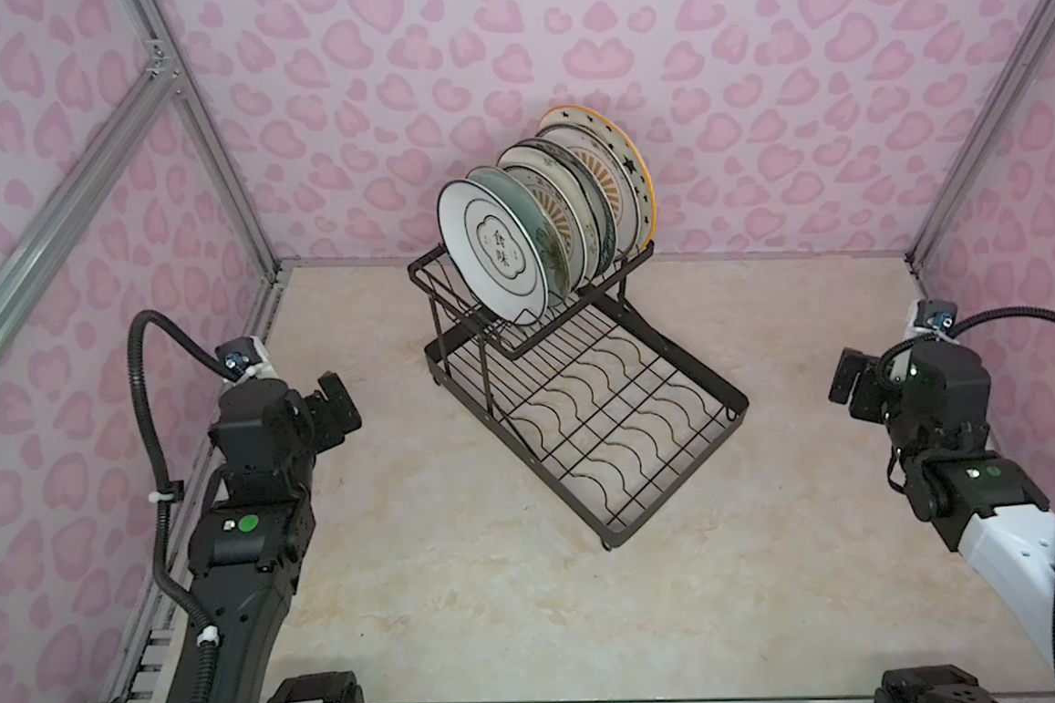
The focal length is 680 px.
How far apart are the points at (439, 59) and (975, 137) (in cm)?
82.8
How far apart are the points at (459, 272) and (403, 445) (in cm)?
27.8
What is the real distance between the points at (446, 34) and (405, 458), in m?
0.60
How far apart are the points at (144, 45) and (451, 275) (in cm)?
51.7
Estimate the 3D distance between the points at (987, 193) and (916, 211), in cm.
11.8
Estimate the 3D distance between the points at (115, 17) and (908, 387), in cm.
101.7
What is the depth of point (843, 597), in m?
0.85
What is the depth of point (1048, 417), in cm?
96.3
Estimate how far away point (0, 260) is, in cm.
69.0
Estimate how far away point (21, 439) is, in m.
0.73
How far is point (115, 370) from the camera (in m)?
0.88
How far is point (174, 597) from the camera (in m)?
0.50
